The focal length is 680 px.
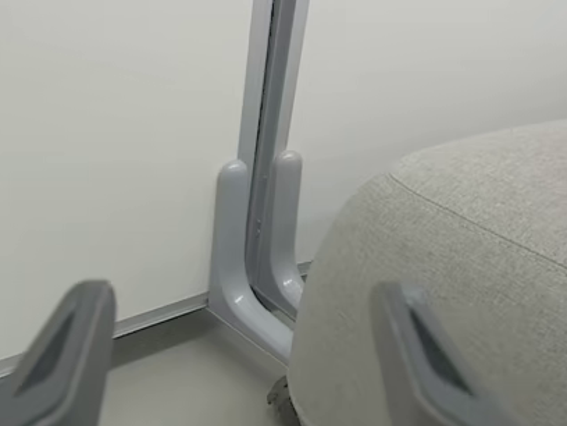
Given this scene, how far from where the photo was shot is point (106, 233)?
66.0 cm

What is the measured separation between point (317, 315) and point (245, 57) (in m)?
0.294

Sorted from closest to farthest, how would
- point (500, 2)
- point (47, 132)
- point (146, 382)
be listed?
1. point (47, 132)
2. point (146, 382)
3. point (500, 2)

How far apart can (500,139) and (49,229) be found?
399 millimetres

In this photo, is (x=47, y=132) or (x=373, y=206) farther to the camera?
(x=47, y=132)

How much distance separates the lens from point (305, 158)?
31.88 inches

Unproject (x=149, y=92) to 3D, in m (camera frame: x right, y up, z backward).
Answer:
(-0.123, 0.111, -0.630)

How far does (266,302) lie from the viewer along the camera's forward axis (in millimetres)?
829

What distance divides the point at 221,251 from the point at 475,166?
0.365 m

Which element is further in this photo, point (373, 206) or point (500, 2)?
point (500, 2)

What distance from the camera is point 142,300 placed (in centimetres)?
72.7

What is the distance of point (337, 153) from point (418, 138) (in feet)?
0.496

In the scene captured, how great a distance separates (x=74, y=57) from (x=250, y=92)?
200mm

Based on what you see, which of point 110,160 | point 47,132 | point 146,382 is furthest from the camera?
point 146,382

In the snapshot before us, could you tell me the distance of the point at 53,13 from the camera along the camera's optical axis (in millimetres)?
542

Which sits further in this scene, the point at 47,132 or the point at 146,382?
the point at 146,382

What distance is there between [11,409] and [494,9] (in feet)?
3.068

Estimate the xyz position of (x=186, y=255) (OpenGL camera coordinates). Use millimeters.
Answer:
(-106, -48, -744)

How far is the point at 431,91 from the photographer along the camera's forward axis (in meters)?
0.905

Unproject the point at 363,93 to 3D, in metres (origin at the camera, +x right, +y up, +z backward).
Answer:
(0.097, 0.142, -0.828)

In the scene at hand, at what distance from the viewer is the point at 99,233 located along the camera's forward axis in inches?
25.79

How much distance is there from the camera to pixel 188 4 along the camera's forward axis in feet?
2.045

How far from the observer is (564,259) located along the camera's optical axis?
0.390m
